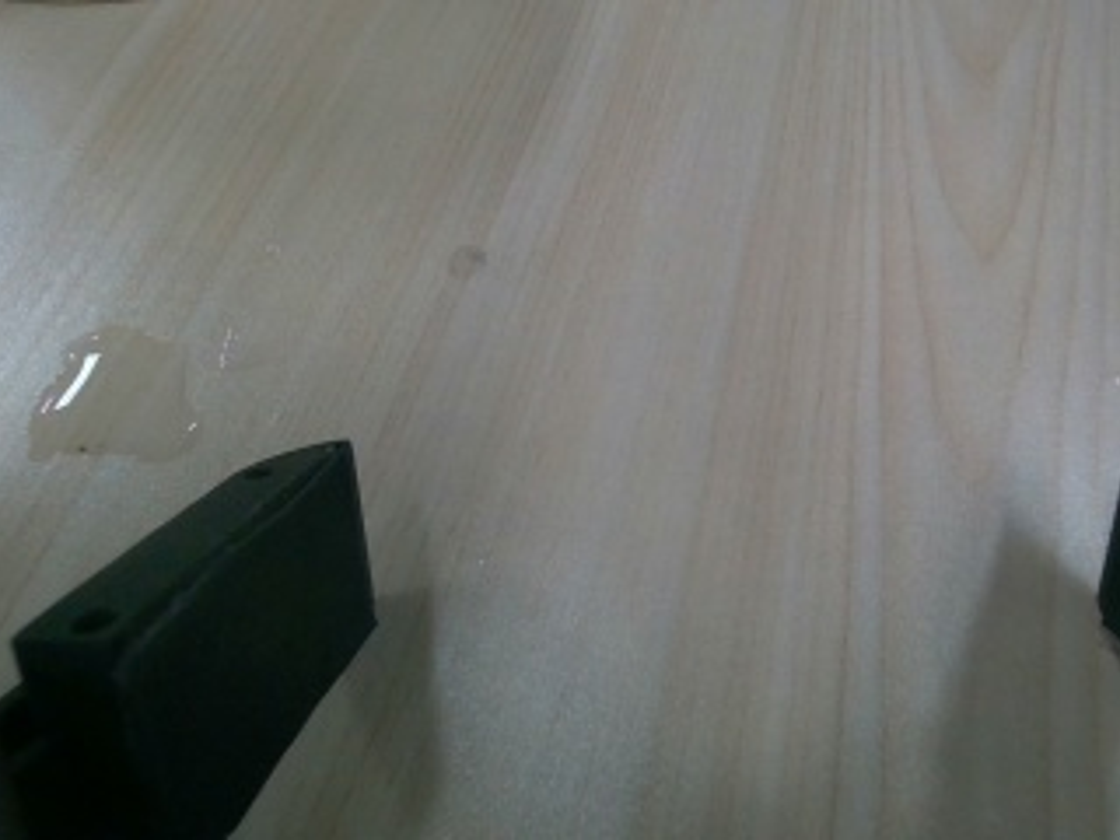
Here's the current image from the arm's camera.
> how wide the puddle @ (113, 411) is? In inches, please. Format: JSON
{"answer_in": 0.8}
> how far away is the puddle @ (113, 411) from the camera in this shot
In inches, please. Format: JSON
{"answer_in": 4.3}
